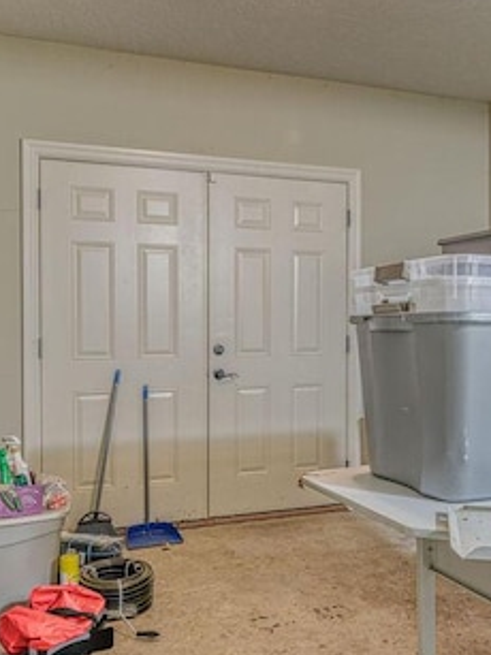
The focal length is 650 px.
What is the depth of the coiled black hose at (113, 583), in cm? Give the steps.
Opposite edges: (80, 583), (154, 583)
Physical size ≈ 29.9 cm
Size in the image = 154 - 80 = 74 px
Depth = focal length × physical size / size in the image = 650 × 29.9 / 74 = 262.6 cm
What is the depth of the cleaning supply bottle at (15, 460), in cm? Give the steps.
Opposite edges: (12, 435), (23, 486)
Physical size ≈ 20.8 cm
Size in the image = √((23 - 12)² + (486 - 435)²) = 52 px
Depth = focal length × physical size / size in the image = 650 × 20.8 / 52 = 260.0 cm
